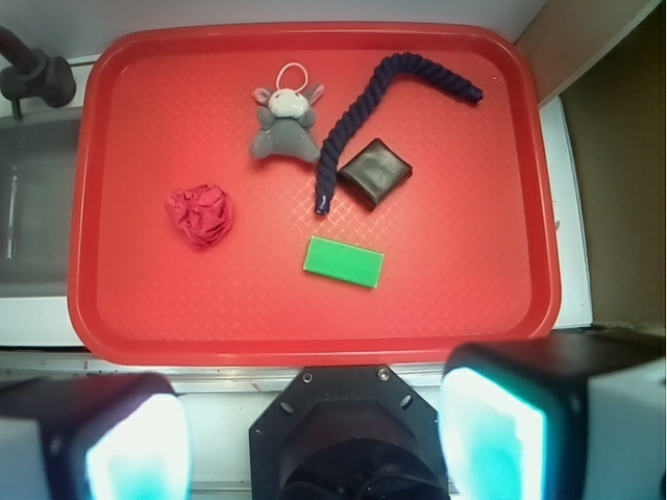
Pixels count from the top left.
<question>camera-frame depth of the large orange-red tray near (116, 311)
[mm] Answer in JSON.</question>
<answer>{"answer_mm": 275}</answer>
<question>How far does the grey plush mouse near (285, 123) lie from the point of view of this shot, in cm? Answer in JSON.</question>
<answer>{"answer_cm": 26.5}</answer>
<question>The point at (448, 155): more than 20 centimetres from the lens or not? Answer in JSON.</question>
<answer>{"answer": true}</answer>
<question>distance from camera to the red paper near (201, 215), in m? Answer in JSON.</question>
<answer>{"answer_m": 0.259}</answer>
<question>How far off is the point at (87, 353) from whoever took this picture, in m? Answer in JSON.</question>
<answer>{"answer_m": 0.275}</answer>
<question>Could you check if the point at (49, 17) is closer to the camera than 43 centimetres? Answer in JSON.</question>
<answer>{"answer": true}</answer>
